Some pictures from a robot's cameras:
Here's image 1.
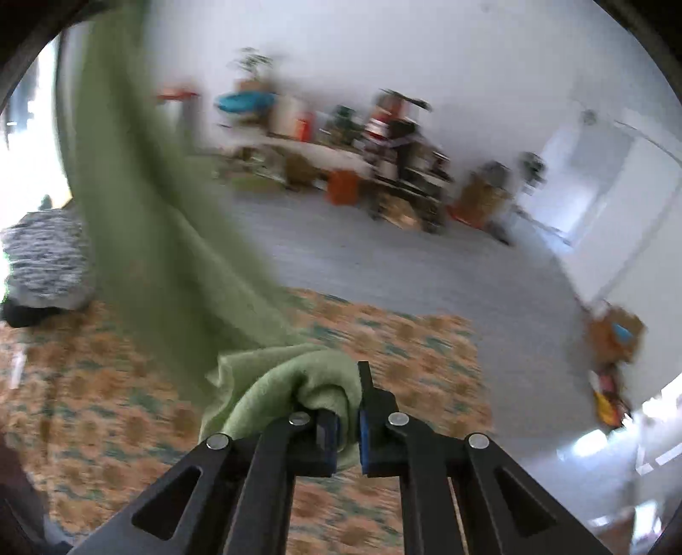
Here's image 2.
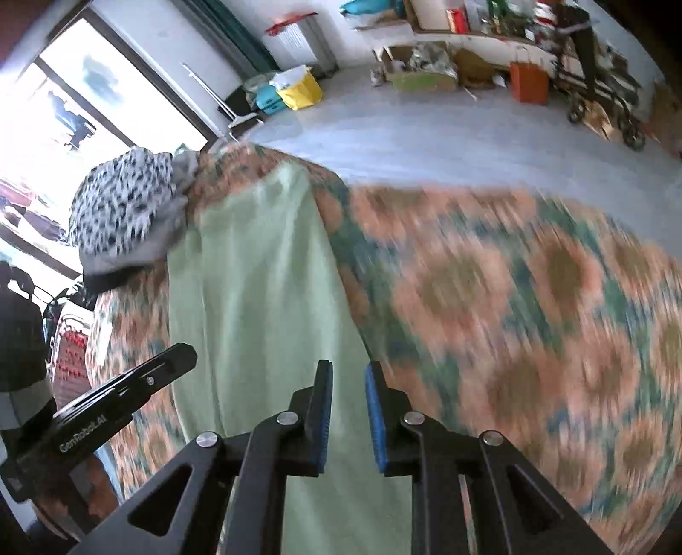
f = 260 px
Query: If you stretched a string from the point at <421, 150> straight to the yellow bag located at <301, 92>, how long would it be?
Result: About 1216 mm apart.
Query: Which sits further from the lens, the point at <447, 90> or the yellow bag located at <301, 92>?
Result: The yellow bag located at <301, 92>, I'd say.
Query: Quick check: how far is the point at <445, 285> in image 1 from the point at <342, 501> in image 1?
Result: About 1482 mm apart.
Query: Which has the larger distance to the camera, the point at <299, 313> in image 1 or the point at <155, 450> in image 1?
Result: I'd go with the point at <299, 313> in image 1.
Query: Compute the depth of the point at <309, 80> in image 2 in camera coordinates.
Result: It's about 1561 mm away.
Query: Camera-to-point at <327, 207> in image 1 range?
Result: It's about 1812 mm away.
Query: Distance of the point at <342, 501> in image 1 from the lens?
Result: The depth is 278 mm.
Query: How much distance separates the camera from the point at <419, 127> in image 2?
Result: Maybe 1218 mm.
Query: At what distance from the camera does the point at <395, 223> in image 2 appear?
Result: Roughly 221 mm.
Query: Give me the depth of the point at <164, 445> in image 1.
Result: 261 mm.
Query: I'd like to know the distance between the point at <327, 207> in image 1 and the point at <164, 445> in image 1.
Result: ~1762 mm
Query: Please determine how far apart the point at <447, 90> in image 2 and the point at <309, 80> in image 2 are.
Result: Roughly 1057 mm.
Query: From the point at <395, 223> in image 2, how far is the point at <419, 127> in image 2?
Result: It's about 1377 mm.
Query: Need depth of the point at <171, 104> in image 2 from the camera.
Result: Roughly 1531 mm.
